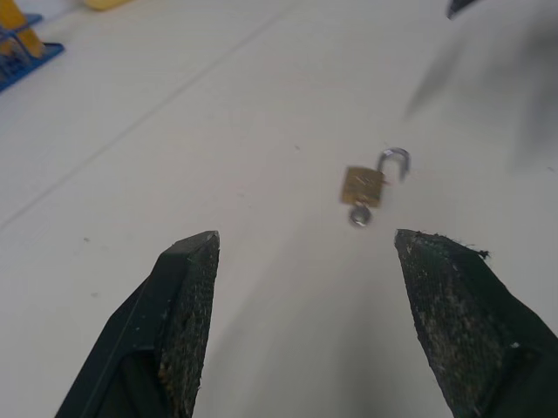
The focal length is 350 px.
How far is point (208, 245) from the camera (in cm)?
9.1
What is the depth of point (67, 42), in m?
0.511
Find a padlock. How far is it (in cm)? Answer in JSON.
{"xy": [363, 185], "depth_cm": 22.2}
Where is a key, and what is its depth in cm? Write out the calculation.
Pixel: (359, 216)
Edge pixels: (349, 216), (370, 216)
Size in the image = 370 - 349 = 21 px
True size ≈ 1.3 cm
Depth = focal length × true size / size in the image = 350 × 1.3 / 21 = 21.7 cm
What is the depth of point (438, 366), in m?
0.078
